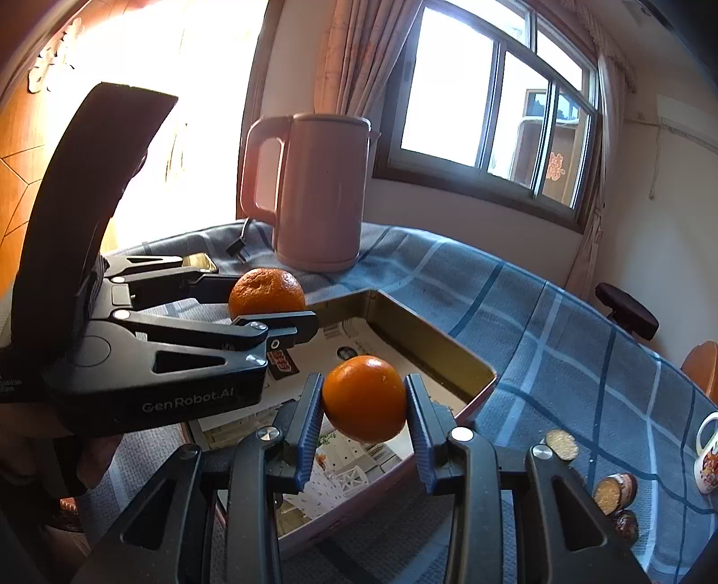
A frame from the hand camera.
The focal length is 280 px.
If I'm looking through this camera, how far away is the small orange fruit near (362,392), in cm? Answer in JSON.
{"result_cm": 9.8}
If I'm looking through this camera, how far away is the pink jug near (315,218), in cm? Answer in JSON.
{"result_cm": 36.8}
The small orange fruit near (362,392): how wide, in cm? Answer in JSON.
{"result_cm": 3.3}
